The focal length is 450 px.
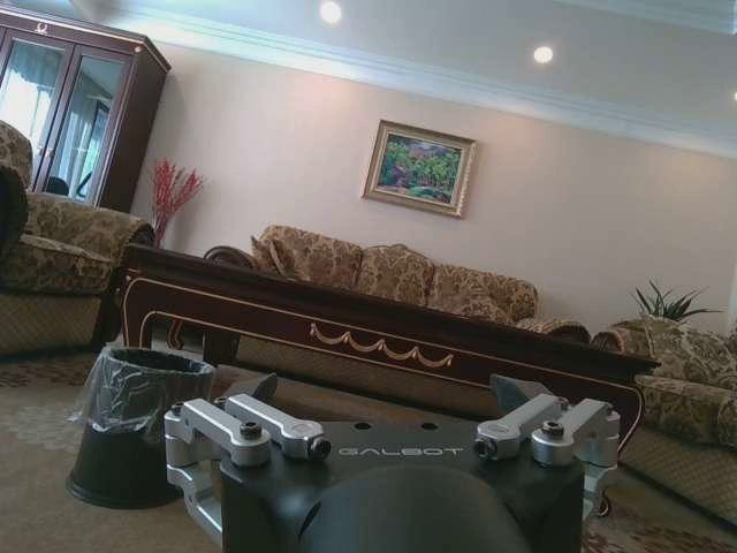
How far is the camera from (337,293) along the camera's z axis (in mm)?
1389

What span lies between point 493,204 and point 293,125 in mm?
1731

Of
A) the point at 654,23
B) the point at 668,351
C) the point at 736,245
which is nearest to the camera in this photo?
the point at 668,351

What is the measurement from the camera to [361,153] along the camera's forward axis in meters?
3.62

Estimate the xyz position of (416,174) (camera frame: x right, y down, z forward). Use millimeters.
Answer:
(426, -836, 3598)

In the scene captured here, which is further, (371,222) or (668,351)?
(371,222)

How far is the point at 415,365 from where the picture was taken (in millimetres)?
1412

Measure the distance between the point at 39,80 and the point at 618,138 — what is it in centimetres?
445.8

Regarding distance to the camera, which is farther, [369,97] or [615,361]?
[369,97]

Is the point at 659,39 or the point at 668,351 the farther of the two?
the point at 659,39

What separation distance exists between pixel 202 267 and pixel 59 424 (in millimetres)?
560

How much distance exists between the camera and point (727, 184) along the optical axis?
3579 millimetres

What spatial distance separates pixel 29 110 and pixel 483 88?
3.46 meters

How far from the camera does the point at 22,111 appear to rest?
328.3 centimetres

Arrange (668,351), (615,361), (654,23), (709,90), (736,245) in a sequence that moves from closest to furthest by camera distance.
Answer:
(615,361) < (668,351) < (654,23) < (709,90) < (736,245)

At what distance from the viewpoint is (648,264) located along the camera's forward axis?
3.52 meters

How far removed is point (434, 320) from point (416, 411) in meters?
1.21

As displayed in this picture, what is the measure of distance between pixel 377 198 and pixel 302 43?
4.694ft

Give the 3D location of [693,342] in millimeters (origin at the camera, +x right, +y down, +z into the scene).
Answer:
(1557, 298, 2102)

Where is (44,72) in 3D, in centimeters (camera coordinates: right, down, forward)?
(-233.4, -152.2, 328.0)

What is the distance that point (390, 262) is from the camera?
128.62 inches

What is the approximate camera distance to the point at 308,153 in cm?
362.7

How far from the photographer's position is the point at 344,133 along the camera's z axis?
3639mm
